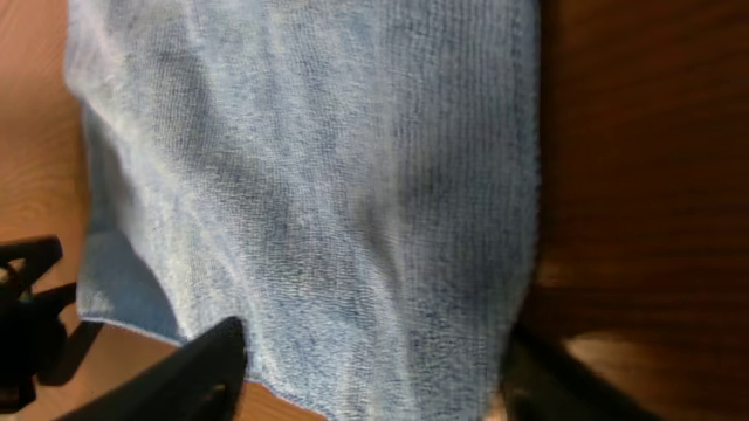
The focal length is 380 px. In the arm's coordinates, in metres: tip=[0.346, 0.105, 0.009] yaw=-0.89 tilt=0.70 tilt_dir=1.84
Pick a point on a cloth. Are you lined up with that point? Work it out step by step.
Cloth: pixel (310, 126)
Going straight down, the gripper lands at: (399, 328)
Gap right in the image ≈ -0.040 m
Gap up in the image ≈ 0.056 m
Image right, in the arm's axes = (cos(yaw), sin(yaw)) = (cos(-0.89), sin(-0.89)) = (0.629, -0.777)
Image up, in the arm's axes = (-sin(yaw), cos(yaw)) = (0.777, 0.629)
Move = gap right × image right + gap up × image up = -0.040 × (0.629, -0.777) + 0.056 × (0.777, 0.629) = (0.018, 0.066) m
New position = tip + move = (0.346, 0.105) + (0.018, 0.066) = (0.364, 0.171) m
Distance to move = √(0.018² + 0.066²) = 0.068 m
Lined up (within 0.02 m)? 0.068 ≥ 0.02, so no
